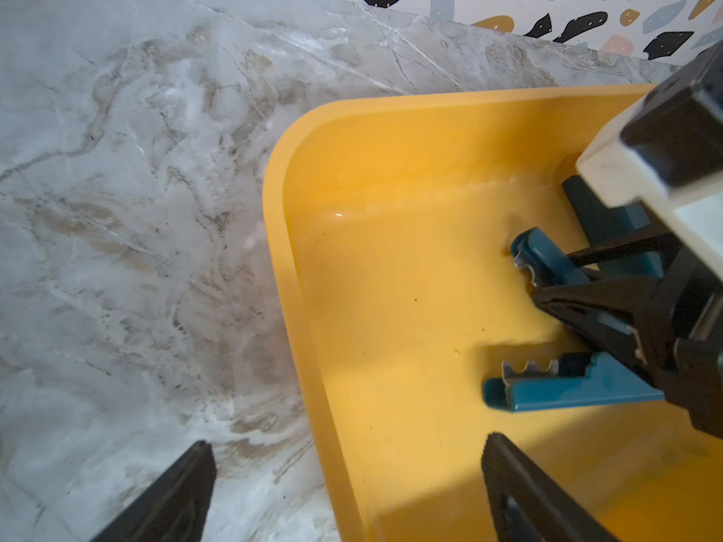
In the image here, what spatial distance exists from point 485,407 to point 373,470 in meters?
0.077

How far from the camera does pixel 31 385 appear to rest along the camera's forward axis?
0.128 metres

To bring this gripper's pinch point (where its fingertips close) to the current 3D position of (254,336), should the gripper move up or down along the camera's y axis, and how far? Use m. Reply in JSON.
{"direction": "up", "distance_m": 0.019}

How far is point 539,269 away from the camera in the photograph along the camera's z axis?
205 millimetres

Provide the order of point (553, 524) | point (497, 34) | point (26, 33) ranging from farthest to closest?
point (497, 34) > point (26, 33) > point (553, 524)

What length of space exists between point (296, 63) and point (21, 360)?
0.764 ft

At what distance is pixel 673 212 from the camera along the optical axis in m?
0.109

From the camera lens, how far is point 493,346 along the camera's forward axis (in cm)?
20.0

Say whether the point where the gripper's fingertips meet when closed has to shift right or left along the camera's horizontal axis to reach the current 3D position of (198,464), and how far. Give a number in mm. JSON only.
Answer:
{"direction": "left", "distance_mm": 40}

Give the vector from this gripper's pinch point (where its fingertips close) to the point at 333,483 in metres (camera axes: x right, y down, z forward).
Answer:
(-0.003, 0.011, 0.004)

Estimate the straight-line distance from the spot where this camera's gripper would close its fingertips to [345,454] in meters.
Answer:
0.072

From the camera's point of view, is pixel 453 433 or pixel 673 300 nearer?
pixel 673 300

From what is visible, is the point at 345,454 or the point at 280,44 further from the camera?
the point at 280,44

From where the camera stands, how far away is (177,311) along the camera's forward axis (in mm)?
156

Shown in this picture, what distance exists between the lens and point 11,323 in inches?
5.20

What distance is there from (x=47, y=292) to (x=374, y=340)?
168 millimetres

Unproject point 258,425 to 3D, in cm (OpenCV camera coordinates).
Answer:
(-5.4, 7.6, 15.3)

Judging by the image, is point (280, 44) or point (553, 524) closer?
point (553, 524)

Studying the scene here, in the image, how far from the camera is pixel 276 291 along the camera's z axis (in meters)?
0.176

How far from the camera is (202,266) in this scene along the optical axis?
0.166 metres

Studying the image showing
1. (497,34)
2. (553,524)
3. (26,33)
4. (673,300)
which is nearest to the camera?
(553,524)

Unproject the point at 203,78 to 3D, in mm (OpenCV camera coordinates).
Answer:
(-105, -119, 199)

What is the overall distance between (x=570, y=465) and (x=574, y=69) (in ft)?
1.179

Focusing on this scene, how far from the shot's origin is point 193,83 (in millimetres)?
196

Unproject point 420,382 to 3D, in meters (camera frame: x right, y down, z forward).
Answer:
(0.034, 0.061, 0.177)

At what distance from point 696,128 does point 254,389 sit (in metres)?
0.197

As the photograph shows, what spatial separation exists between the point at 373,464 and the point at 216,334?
10.6cm
